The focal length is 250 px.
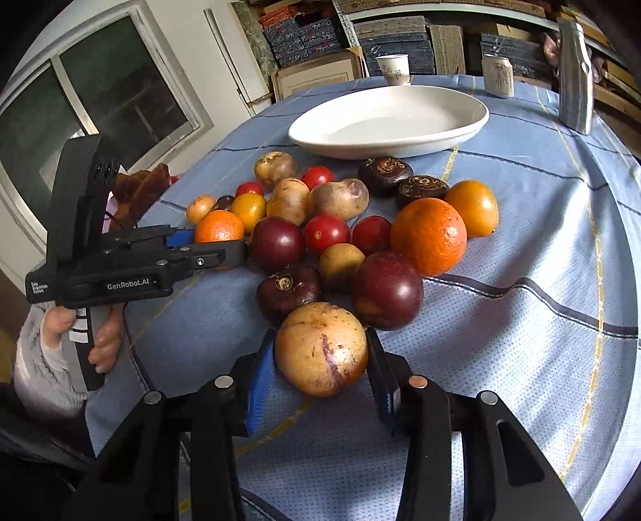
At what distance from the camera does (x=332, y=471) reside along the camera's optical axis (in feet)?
0.258

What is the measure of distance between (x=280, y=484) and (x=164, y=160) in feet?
4.819

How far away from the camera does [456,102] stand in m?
0.244

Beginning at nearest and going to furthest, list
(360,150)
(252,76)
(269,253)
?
(269,253) < (360,150) < (252,76)

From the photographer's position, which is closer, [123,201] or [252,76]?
[123,201]

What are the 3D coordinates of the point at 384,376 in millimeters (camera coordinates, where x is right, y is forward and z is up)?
(22, 79, -36)

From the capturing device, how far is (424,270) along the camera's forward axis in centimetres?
12.5

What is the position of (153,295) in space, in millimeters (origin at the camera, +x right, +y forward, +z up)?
(-92, 112, -12)

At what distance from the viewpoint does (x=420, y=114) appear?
0.909ft

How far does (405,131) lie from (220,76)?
147.6 cm

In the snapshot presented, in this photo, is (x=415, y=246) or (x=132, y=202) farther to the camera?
(x=132, y=202)

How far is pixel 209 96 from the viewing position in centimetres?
106.3

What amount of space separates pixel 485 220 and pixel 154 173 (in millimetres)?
848

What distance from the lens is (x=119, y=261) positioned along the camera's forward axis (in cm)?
10.8

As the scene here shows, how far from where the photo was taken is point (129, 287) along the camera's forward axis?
102mm

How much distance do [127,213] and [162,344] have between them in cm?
72.5

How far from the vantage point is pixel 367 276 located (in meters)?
0.115

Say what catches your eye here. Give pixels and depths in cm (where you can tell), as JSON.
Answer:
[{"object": "dark red fruit", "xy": [388, 289], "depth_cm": 10.8}, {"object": "silver bottle", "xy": [575, 76]}, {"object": "paper cup", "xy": [394, 69], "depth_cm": 37.1}, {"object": "dark brown fruit", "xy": [287, 289], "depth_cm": 14.0}, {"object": "can", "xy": [498, 74]}]
